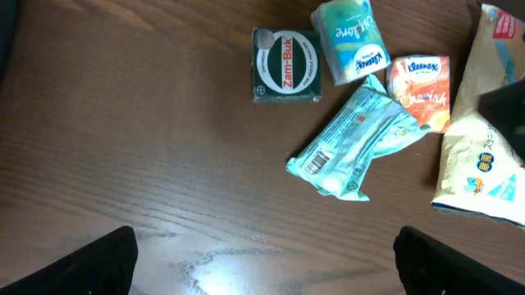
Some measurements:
TCP correction for the small box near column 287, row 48 = 0.8 in right, 1.9 in up
Euclidean distance to the teal wrapper near column 372, row 129 from fingertips = 7.2 in
the barcode distance (gripper tips) = 6.3 in
